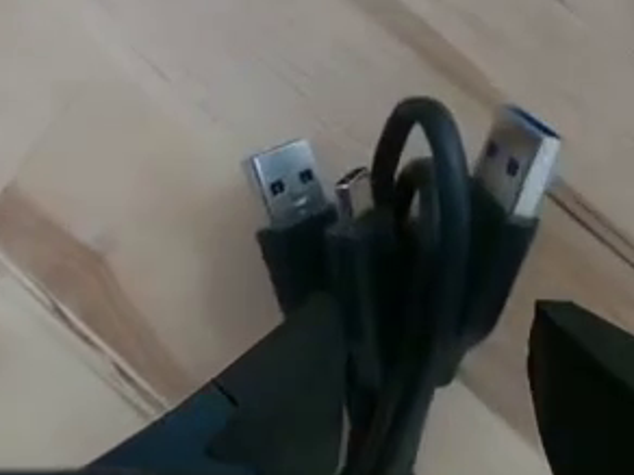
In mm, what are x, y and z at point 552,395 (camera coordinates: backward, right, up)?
(-92, 31, -21)

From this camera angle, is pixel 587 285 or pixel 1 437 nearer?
pixel 587 285

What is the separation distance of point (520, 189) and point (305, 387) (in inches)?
1.93

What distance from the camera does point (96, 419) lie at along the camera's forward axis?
0.149 meters

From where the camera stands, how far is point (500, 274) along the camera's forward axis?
11.1 cm

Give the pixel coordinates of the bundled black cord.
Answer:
[398,248]

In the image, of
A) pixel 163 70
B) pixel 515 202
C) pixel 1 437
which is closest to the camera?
pixel 515 202

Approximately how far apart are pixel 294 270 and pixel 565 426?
2.10 inches

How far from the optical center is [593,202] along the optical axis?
11.9 cm

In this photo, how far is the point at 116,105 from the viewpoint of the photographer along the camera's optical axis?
134 mm

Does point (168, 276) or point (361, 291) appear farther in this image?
point (168, 276)

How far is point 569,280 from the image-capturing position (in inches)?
4.82

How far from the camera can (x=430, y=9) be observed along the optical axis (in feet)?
0.386

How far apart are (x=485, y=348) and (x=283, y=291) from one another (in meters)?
0.038

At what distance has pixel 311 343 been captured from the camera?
87mm

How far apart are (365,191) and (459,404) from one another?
0.143 feet

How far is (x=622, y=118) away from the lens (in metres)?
0.115

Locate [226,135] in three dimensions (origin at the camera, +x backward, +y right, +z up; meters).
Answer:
(-0.130, -0.016, 0.019)
